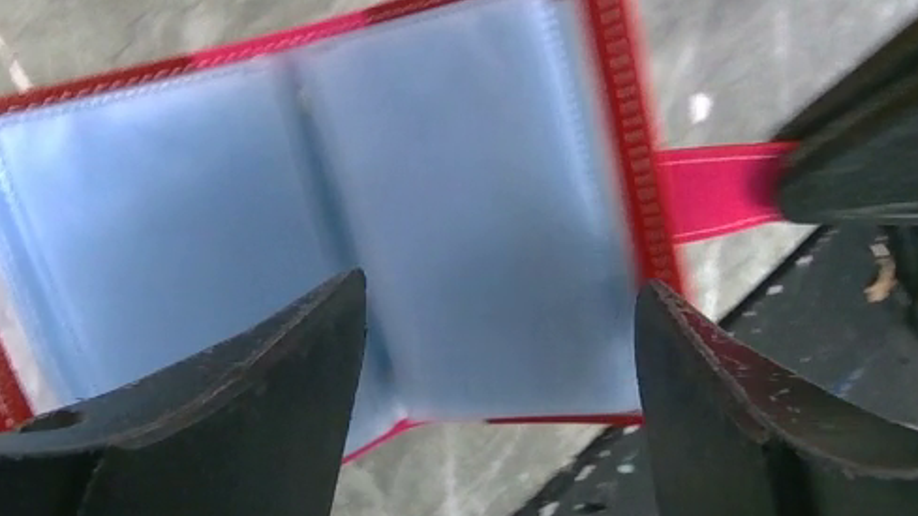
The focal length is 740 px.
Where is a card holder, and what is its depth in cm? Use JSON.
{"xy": [419, 151], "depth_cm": 15.5}
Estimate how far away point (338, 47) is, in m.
0.158
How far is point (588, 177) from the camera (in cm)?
14.7
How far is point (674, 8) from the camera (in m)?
0.242
